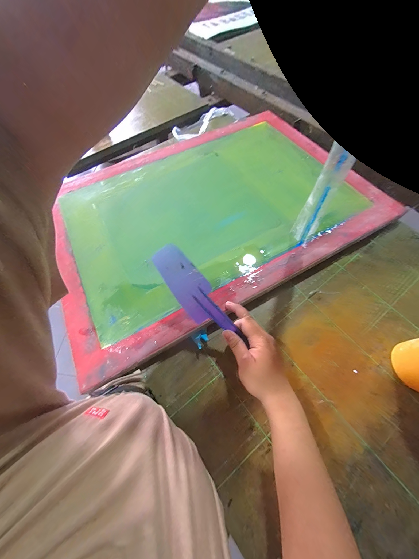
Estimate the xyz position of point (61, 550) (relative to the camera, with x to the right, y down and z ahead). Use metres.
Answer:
(-0.079, 0.145, 0.106)

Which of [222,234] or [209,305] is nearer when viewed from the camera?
[209,305]

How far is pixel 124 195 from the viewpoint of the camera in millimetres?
465

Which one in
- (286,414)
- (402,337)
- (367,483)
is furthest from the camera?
(402,337)

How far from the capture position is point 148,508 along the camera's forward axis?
0.144m

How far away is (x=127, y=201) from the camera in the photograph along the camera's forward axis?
45.7cm

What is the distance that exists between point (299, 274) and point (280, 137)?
0.405 meters

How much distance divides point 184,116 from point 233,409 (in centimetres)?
83.9

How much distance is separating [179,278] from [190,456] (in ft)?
0.693

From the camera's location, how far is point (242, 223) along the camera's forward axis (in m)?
0.420

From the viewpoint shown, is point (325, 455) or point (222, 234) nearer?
point (325, 455)

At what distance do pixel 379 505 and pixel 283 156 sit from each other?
0.641 metres

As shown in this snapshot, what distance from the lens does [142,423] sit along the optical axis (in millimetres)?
220

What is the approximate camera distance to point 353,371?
310mm

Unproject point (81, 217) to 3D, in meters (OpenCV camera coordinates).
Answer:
(-0.284, -0.138, 0.441)

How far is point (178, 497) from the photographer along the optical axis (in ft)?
0.583

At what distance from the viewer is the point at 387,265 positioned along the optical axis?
15.25 inches

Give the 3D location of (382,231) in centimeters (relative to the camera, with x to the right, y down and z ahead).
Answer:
(36.5, -10.0, 41.8)

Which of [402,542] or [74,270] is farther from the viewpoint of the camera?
[74,270]

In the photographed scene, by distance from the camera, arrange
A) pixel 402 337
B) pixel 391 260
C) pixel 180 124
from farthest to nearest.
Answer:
pixel 180 124 > pixel 391 260 > pixel 402 337

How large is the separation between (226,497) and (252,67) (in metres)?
1.157

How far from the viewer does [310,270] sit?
1.274ft

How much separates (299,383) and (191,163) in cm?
52.8
